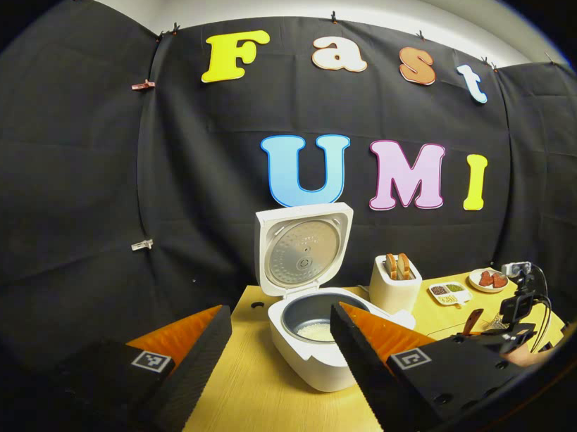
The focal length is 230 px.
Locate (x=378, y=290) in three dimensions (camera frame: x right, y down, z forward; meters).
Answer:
(0.275, 0.258, 0.615)

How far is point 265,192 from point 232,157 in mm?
196

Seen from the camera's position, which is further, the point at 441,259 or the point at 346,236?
the point at 441,259

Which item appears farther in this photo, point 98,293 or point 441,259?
point 441,259

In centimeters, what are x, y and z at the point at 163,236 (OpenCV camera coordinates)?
(-50.6, 9.8, 81.2)

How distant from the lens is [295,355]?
36.1 centimetres

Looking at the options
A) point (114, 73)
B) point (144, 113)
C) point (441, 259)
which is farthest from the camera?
point (441, 259)

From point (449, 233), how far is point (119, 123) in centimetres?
144.4

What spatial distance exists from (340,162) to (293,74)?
43.4 centimetres

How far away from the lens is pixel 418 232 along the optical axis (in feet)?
2.75

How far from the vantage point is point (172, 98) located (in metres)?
0.70

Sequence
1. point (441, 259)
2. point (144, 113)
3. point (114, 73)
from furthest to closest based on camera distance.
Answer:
point (441, 259) → point (144, 113) → point (114, 73)

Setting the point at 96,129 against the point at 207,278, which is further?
the point at 207,278

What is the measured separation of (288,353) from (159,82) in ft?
3.83

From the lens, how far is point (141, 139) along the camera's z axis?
704mm

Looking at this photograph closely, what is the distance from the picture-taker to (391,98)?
28.32 inches

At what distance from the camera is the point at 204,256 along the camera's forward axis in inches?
34.29

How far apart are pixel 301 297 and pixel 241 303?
0.32 metres

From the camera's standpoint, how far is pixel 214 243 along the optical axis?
862 mm

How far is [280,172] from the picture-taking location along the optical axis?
0.80 meters

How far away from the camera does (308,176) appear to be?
2.649 ft

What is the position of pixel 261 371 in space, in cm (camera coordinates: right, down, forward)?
(-5.8, 42.8, 41.7)

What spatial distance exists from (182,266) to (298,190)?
59.6 centimetres
